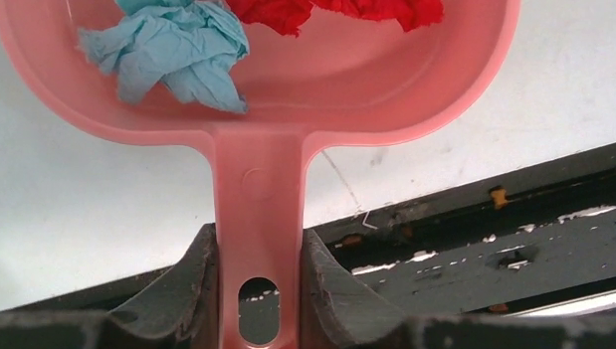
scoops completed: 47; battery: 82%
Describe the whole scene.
A gripper holds a pink dustpan by its handle, with crumpled blue and red paper in the pan. Below it is a white surface with some marks on it, next to a dark, worn strip with rusty-looking spots and chipped light patches.

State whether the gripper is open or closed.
The gripper is closed around the pink handle.

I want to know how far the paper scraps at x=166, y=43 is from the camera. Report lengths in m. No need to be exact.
0.12 m

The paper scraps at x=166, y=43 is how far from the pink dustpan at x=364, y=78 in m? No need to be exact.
0.07 m

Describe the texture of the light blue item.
Crumpled and wrinkled, like tissue paper.

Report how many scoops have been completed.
47 scoops

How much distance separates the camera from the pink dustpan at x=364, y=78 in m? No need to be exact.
0.16 m

